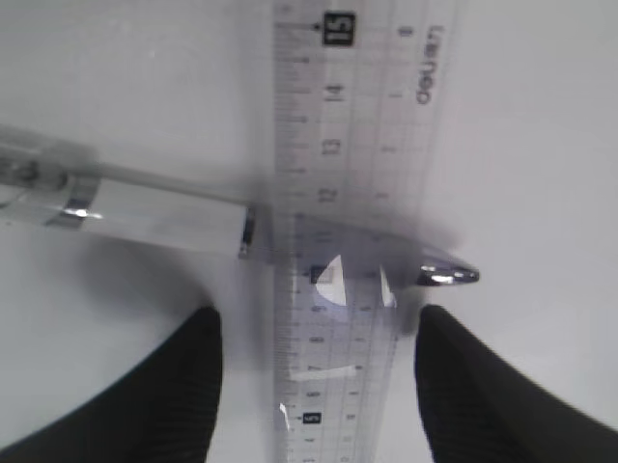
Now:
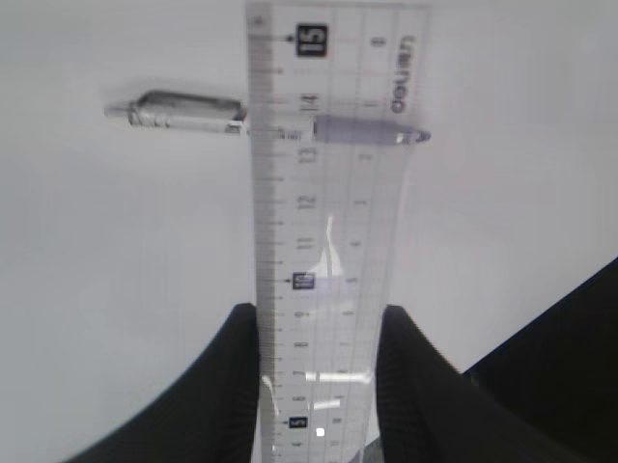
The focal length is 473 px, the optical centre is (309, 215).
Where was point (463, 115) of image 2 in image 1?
[600, 66]
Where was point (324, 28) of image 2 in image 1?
moved
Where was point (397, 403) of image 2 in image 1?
on the gripper
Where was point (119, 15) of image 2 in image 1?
out of view
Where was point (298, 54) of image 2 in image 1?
moved
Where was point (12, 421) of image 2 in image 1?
out of view
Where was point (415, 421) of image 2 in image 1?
on the gripper
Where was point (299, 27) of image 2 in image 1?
moved
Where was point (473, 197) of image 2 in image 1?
out of view
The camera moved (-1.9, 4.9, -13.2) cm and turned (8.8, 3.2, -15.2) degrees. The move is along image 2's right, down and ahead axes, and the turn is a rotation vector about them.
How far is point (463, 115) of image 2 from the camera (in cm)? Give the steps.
In image 1: (600, 66)
Lens distortion: small
With the camera's turn undone = (600, 66) rotated by (-8.8, -3.2, 15.2) degrees = (577, 218)
Shift in x = 577 − 463 = 114 px
Pixels from centre = 577 − 309 = 268 px
Depth = (focal length × move right − pixels from centre × move ahead) ÷ shift = (473 × (-1.9) − 268 × (-13.2)) ÷ 114 = (-898.7 − (-3537.6)) ÷ 114 = 2638.9 ÷ 114 = 23.1 cm
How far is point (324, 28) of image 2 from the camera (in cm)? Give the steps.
In image 1: it moved, so can't triangulate
Depth ≈ 7.9 cm
